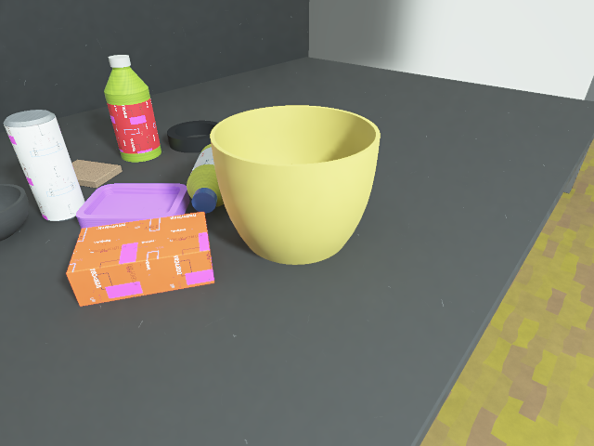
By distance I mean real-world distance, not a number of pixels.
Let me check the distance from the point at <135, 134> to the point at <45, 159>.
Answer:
196 mm
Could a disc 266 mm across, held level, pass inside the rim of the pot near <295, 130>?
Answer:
nope
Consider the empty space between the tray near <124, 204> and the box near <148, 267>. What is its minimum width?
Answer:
36 mm
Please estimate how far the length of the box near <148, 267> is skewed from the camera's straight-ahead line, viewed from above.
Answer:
75°
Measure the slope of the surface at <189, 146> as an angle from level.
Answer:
90°
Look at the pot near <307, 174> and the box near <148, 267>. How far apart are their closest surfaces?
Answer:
25 mm
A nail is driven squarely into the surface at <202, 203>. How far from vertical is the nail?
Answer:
90°
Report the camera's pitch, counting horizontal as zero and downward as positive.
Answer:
33°
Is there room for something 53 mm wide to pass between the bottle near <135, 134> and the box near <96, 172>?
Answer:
nope
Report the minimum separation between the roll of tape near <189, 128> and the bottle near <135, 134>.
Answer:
18 mm
